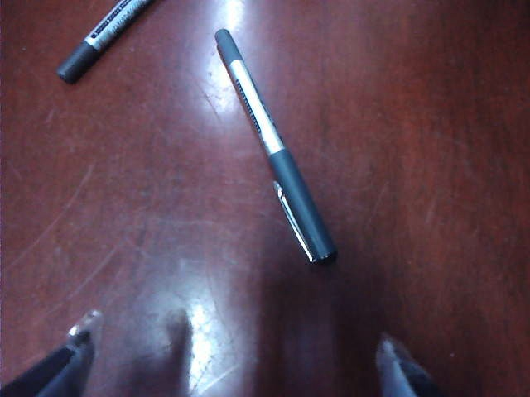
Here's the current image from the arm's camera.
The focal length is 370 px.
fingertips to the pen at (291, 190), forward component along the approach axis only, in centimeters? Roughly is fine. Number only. 10
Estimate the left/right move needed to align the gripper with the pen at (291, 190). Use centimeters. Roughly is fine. right by 2
